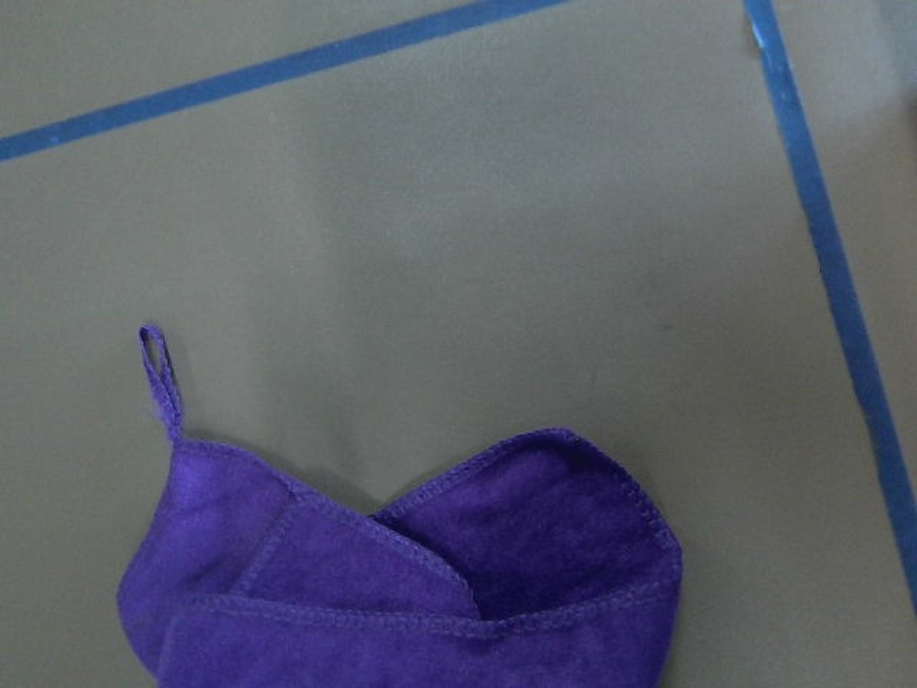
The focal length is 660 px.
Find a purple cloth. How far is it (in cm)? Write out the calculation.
Pixel: (526, 569)
Opposite edges: (159, 506), (679, 549)
Span in the image = sqrt((679 - 159)^2 + (549 - 506)^2) = 522 px
Actual span: about 19.4 cm
Depth = focal length * actual span / span in the image = 660 * 19.4 / 522 = 24.5 cm
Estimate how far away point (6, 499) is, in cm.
27.3
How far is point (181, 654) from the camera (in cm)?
22.8
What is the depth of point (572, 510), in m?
0.240
